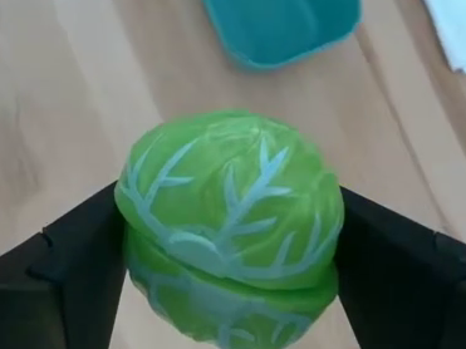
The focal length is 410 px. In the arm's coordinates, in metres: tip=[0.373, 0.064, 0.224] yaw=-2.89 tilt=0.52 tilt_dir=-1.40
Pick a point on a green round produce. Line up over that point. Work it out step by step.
Green round produce: pixel (229, 197)
Where the gripper would land: (229, 203)
Offset right in the picture ≈ -0.005 m
Offset up in the picture ≈ 0.001 m
Picture right, in the arm's axes = (cos(yaw), sin(yaw)) = (cos(-2.89), sin(-2.89)) = (-0.969, -0.249)
Picture up, in the arm's axes = (-sin(yaw), cos(yaw)) = (0.249, -0.969)
Move = offset right × picture right + offset up × picture up = -0.005 × (-0.969, -0.249) + 0.001 × (0.249, -0.969) = (0.005, 0.000) m
Target = tip + move = (0.373, 0.064) + (0.005, 0.000) = (0.378, 0.064) m
Distance to move = √(0.005² + 0.000²) = 0.005 m
Already lined up (within 0.02 m)? 0.005 < 0.02, so yes
